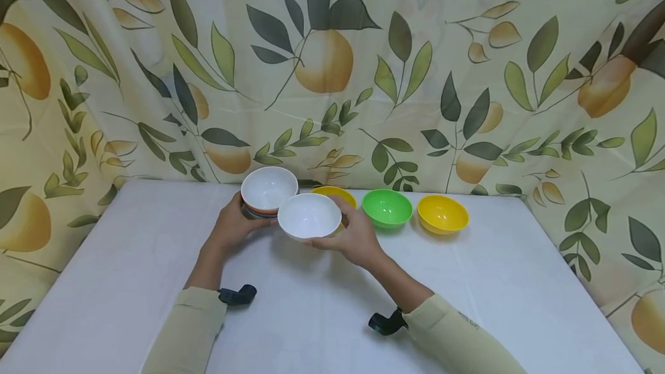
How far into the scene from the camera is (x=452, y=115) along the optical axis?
61.5cm

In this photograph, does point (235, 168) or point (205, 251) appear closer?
point (205, 251)

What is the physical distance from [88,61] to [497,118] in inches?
30.12

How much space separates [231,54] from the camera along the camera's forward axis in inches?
18.98

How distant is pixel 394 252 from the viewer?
0.636 meters

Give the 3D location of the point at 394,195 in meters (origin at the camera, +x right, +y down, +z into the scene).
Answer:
(0.143, 0.023, 0.703)

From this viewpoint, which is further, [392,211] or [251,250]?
[392,211]

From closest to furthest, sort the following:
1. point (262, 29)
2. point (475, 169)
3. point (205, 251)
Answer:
point (262, 29) < point (205, 251) < point (475, 169)

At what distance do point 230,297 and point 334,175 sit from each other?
367 mm

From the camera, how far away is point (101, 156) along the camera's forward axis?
640 mm

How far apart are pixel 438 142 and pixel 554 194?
294 millimetres

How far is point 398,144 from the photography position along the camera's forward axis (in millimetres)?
659

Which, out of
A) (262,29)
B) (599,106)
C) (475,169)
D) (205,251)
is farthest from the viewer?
(475,169)

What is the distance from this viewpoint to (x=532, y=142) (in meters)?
0.682

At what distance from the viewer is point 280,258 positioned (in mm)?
597

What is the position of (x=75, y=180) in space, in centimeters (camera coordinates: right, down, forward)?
(-46.4, -1.2, 53.8)

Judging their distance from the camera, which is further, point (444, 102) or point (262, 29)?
point (444, 102)

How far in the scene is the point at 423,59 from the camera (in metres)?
0.524

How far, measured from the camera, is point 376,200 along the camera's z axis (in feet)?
2.245

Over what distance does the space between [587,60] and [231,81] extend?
0.630m

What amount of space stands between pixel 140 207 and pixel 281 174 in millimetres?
319

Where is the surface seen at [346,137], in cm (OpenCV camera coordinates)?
(2.9, -11.2, 62.3)

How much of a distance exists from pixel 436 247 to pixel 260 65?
52.5cm
